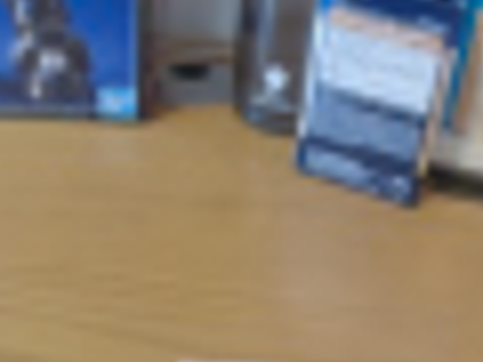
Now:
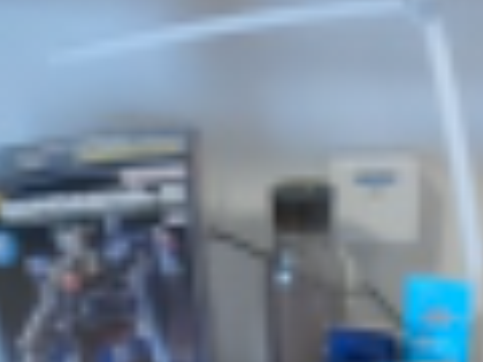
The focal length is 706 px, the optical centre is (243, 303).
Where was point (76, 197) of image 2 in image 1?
out of view
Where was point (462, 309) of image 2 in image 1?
out of view
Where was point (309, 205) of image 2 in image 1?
out of view
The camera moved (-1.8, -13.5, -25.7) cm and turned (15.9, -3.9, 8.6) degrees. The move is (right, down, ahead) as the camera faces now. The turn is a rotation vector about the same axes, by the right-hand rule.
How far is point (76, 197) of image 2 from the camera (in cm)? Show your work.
In image 1: out of view, so can't triangulate
Depth ≈ 53.9 cm
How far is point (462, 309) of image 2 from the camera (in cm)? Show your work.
In image 1: out of view, so can't triangulate
Depth ≈ 57.3 cm
